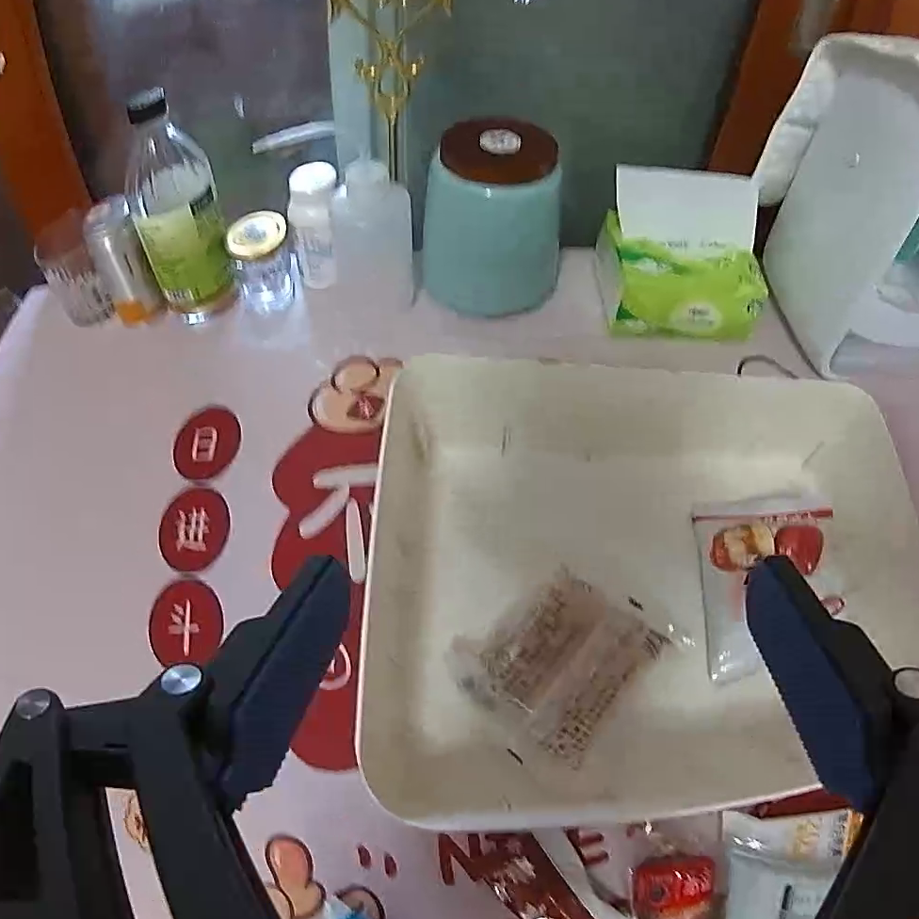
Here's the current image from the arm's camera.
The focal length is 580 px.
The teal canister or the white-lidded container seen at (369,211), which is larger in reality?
teal canister
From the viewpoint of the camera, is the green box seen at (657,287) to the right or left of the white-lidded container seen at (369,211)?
right
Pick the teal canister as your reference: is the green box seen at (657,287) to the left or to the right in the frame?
right
